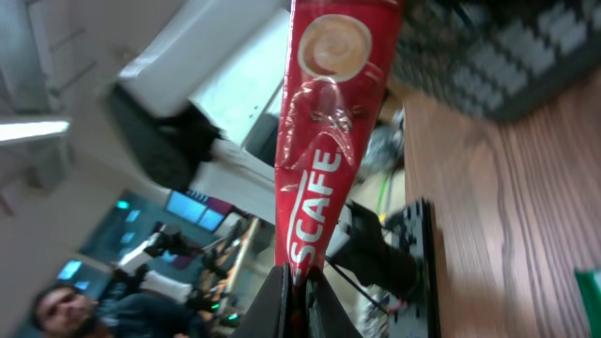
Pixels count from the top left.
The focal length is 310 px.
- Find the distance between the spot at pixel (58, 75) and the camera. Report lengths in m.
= 3.077
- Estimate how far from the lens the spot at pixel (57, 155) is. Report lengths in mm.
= 3720
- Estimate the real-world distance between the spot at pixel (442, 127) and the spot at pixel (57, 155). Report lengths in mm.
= 4495
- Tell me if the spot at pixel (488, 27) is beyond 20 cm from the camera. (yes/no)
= yes
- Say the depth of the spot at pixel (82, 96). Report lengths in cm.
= 337.9
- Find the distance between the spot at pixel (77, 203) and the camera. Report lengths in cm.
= 379.0
